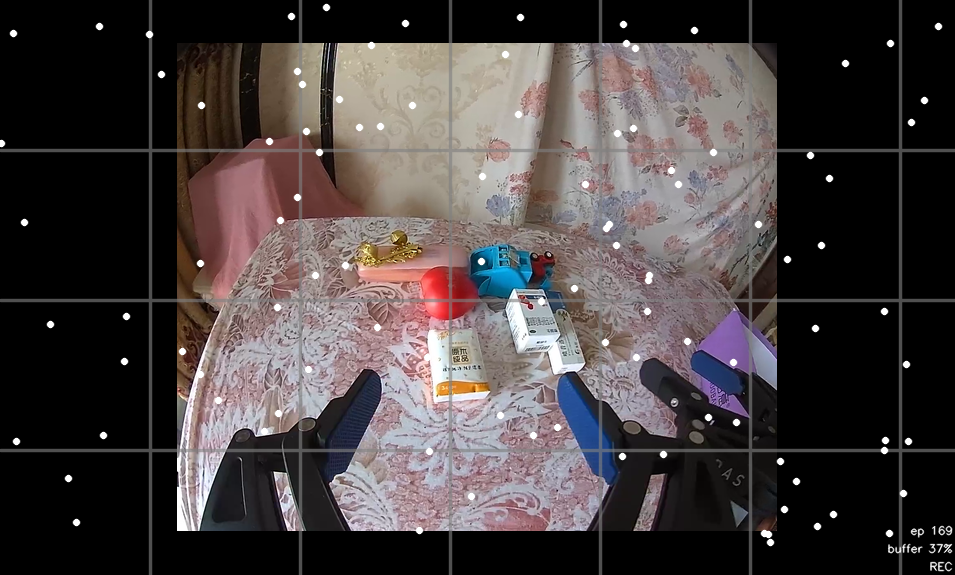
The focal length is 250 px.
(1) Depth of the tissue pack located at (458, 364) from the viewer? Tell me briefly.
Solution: It's 233 mm away.
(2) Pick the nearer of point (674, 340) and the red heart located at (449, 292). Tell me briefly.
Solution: The red heart located at (449, 292) is closer to the camera.
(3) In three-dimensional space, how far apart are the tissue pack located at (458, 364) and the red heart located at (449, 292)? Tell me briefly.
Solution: It's about 78 mm.
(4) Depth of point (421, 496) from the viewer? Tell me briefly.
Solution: It's about 162 mm away.
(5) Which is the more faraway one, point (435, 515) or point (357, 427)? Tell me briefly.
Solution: Point (435, 515) sits farther back.
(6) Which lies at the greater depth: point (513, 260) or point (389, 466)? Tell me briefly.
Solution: The more distant is point (513, 260).
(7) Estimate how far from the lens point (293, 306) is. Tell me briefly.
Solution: 268 mm or so.
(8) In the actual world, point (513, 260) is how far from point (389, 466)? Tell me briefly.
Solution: Around 270 mm, point to point.
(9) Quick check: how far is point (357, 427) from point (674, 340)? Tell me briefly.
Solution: The distance is about 480 mm.
